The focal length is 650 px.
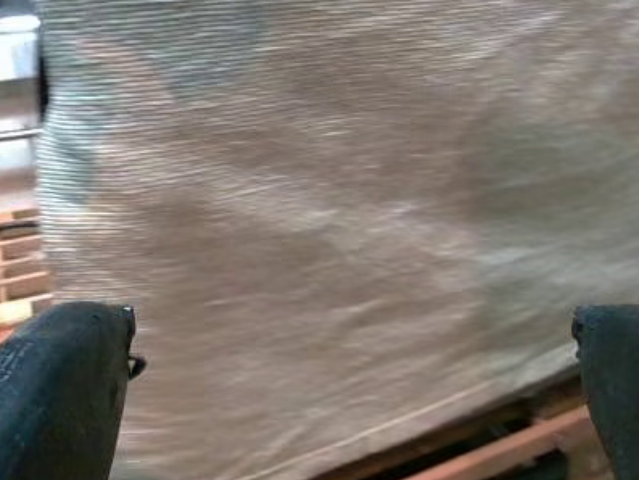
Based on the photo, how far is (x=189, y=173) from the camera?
0.714 feet

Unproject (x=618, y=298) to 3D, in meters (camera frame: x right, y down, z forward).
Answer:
(0.160, 0.031, 0.351)

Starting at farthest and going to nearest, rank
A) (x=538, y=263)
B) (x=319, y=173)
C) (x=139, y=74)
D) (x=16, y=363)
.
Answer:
1. (x=538, y=263)
2. (x=319, y=173)
3. (x=139, y=74)
4. (x=16, y=363)

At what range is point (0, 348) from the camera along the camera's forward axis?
0.235 ft

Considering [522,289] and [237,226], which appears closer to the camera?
[237,226]

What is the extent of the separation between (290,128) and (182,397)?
113 millimetres

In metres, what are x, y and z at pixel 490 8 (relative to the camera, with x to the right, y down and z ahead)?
(0.062, -0.085, 0.240)

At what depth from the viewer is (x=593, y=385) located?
0.097 m

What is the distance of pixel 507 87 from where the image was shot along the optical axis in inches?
10.14

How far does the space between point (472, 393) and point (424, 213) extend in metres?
0.111

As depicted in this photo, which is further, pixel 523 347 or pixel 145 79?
pixel 523 347

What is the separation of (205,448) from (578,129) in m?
0.210

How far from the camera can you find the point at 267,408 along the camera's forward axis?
0.271 meters

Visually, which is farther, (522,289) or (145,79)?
(522,289)

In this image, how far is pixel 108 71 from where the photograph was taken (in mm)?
199

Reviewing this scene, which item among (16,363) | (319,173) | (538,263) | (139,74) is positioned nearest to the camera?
(16,363)

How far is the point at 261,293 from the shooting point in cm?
24.8

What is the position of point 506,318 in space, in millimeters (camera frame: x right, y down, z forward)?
(89, 37, 314)

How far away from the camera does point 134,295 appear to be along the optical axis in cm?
22.9

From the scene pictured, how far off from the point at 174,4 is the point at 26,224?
47.7cm

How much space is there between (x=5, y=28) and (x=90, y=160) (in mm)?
484

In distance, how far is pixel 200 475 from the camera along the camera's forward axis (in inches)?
10.55

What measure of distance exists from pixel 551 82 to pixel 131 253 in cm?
17.9
